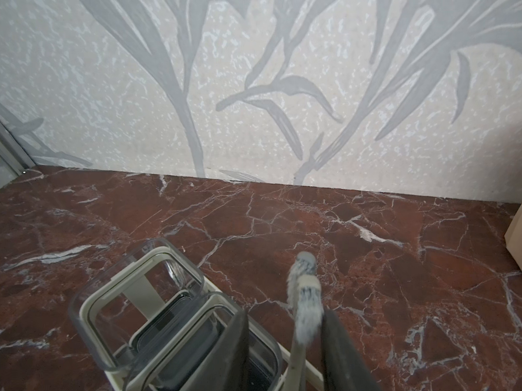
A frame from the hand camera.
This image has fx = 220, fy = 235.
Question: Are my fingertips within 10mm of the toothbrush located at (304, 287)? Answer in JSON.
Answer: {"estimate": false}

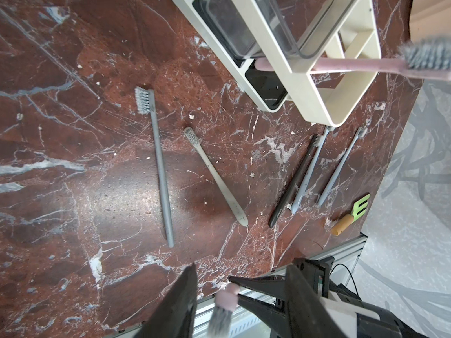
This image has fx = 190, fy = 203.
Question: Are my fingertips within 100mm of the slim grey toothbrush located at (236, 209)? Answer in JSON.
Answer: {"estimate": false}

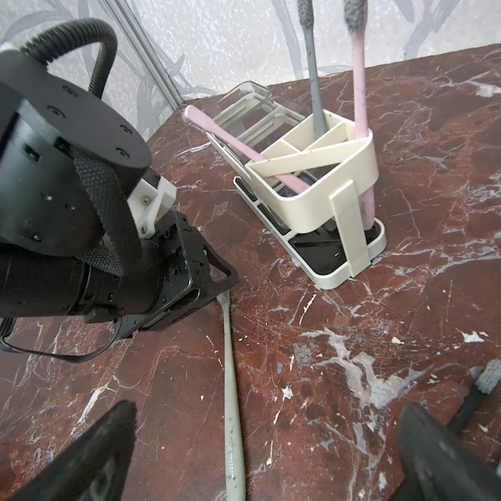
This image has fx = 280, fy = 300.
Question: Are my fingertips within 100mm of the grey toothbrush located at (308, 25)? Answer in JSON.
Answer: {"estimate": false}

